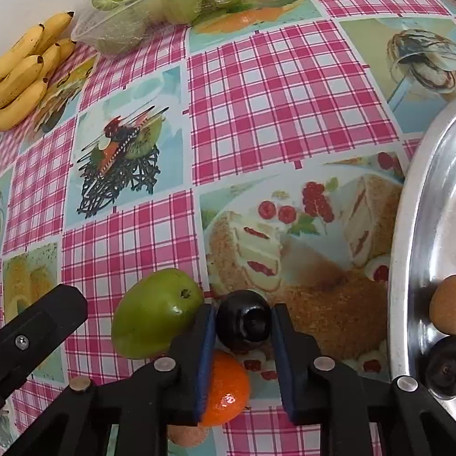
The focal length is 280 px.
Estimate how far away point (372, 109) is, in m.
0.14
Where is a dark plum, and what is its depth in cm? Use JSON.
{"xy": [244, 324], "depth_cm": 11.8}
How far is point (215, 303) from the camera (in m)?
0.14
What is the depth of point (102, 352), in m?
0.16
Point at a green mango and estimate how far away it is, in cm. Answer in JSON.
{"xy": [155, 314], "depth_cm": 11.8}
